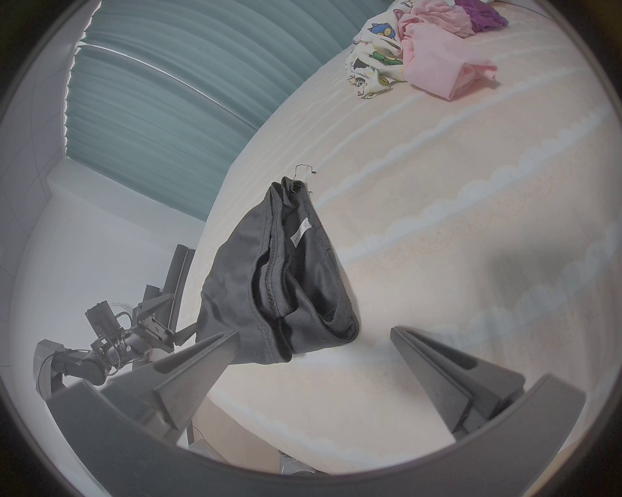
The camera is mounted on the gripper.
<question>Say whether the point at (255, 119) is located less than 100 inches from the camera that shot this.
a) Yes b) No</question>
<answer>a) Yes</answer>
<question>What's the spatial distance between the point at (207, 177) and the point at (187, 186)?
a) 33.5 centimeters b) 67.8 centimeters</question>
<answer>a) 33.5 centimeters</answer>
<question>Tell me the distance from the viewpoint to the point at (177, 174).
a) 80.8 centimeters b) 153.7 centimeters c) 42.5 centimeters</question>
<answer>b) 153.7 centimeters</answer>
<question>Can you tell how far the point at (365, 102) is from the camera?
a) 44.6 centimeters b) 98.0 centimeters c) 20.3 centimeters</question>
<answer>c) 20.3 centimeters</answer>
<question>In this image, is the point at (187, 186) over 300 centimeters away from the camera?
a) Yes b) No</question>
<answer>b) No</answer>
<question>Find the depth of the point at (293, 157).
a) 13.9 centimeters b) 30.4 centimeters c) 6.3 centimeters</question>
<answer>b) 30.4 centimeters</answer>
